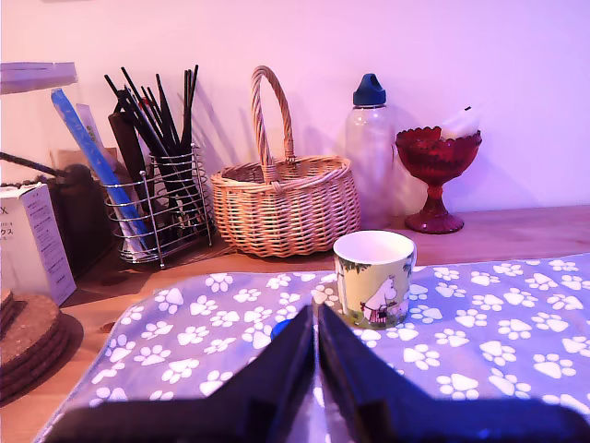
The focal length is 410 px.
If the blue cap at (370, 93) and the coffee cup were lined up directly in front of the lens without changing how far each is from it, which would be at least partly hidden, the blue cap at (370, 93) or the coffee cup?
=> the blue cap
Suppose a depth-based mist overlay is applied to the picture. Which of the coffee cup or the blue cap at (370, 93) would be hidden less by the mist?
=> the coffee cup
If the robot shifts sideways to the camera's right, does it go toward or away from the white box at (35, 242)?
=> away from
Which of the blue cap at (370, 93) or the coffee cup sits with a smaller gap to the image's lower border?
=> the coffee cup
